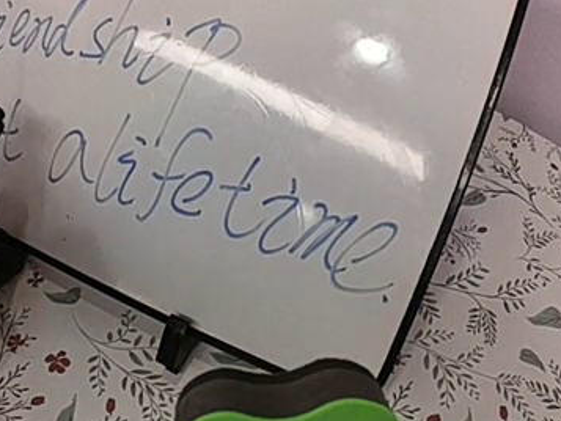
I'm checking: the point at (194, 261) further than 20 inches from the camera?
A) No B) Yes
A

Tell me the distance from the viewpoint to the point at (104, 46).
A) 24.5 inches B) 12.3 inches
B

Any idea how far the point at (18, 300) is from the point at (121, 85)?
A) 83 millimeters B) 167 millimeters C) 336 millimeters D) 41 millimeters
B

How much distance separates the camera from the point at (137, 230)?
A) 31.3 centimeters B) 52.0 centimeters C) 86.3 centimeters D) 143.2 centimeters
A

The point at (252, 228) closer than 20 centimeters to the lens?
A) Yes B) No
B

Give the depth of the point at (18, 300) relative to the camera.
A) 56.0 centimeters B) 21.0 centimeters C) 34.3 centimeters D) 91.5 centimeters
C

